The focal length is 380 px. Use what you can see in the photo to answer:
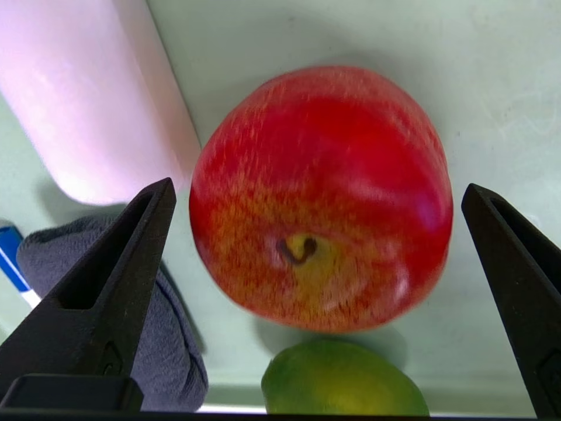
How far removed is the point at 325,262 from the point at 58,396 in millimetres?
59

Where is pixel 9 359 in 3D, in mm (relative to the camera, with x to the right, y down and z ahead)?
(-45, 25, 63)

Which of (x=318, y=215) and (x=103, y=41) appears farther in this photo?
(x=103, y=41)

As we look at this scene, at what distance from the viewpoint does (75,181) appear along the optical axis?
6.24 inches

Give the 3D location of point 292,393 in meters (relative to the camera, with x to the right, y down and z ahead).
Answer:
(0.005, 0.083, 0.171)

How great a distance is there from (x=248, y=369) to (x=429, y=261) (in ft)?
0.603

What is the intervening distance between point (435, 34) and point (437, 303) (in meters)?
0.119

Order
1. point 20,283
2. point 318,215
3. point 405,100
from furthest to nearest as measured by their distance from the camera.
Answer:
point 20,283 → point 405,100 → point 318,215

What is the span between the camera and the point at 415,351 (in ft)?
0.656

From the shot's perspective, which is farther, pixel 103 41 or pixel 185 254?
pixel 185 254

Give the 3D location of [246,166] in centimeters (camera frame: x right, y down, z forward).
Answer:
(-0.8, -1.0, 8.8)

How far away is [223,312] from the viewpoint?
0.717 ft

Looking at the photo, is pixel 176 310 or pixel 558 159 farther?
pixel 176 310

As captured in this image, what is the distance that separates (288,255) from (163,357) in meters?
0.132

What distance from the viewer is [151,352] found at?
187 millimetres

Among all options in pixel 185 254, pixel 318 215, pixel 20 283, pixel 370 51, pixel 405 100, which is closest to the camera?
pixel 318 215

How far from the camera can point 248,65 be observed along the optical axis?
0.144 metres

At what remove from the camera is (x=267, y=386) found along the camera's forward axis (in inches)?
7.26

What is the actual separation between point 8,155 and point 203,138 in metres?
0.112

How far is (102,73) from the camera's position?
130mm

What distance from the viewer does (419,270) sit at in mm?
91

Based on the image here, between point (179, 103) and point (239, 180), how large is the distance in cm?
7.6

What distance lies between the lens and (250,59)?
0.468 ft
